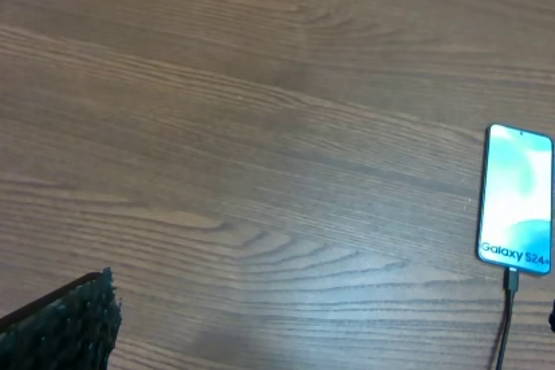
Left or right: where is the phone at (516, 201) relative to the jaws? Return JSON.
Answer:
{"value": "right"}
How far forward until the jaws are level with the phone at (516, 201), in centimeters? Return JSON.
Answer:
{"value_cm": 31.7}
